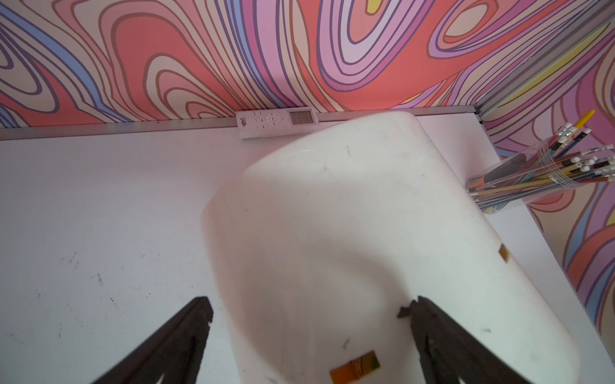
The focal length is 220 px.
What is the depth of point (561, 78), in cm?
46.1
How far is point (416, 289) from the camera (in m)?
0.101
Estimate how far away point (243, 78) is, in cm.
36.0
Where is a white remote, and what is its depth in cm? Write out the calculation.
Location: (266, 123)
Endpoints: (237, 125), (317, 119)
Size in the image = √((317 − 237)² + (125 − 119)²) = 80 px
Physical size ≈ 15.0 cm
Depth = focal length × physical size ÷ size in the image = 220 × 15.0 ÷ 80 = 41.2 cm
